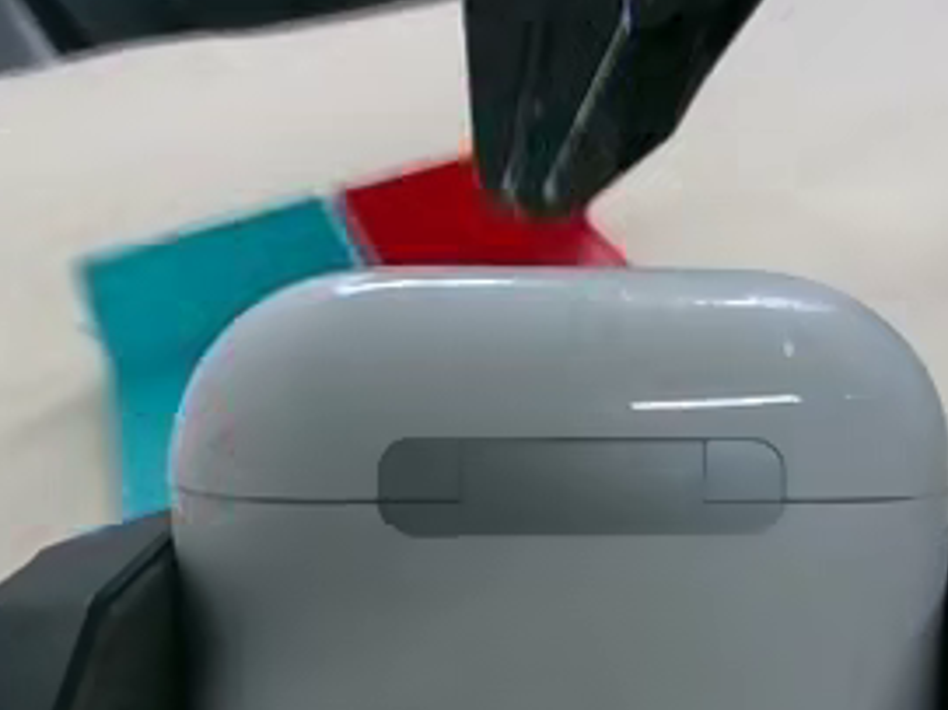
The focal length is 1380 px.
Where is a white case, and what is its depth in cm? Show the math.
Location: (564, 578)
Edges: (190, 598), (942, 598)
Span in the image = 942 - 190 = 752 px
Real span ~ 5.0 cm
Distance = focal length * real span / span in the image = 1380 * 5.0 / 752 = 9.2 cm
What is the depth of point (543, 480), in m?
0.09
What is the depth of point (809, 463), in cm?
8.6
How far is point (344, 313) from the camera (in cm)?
8.6
